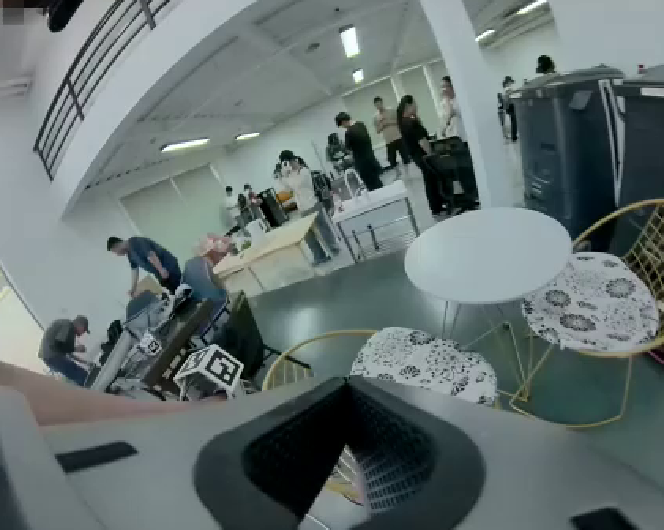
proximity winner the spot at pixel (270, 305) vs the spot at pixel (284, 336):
spot at pixel (284, 336)
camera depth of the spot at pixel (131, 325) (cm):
115
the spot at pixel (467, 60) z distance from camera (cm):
124
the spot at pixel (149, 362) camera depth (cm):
99
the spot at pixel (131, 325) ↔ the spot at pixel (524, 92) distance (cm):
255
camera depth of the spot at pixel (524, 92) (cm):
87
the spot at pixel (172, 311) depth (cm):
137
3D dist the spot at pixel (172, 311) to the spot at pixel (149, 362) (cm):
44
